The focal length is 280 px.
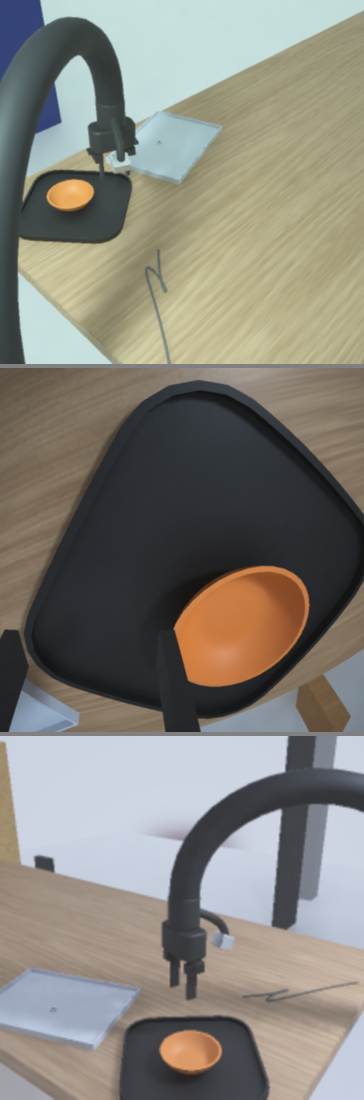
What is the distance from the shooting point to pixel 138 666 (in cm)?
17.5

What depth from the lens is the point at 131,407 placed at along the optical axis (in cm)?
11.4

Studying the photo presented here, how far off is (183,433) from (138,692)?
0.578 feet

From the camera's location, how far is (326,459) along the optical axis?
149 millimetres

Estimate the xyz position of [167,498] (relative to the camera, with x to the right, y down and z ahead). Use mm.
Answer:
(-7, -25, 133)

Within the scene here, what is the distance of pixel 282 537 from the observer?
15.9 cm

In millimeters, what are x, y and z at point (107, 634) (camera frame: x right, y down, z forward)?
(-44, 52, 158)

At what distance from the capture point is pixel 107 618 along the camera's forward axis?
153 mm

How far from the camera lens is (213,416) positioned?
0.401 feet

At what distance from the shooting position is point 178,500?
0.135 m

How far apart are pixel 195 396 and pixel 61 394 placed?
2.44 inches

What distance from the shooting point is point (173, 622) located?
0.165 m

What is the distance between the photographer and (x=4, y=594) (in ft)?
0.442

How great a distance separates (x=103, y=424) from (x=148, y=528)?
0.182 ft

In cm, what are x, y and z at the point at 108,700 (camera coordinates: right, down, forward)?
(-5.2, 11.8, 18.9)
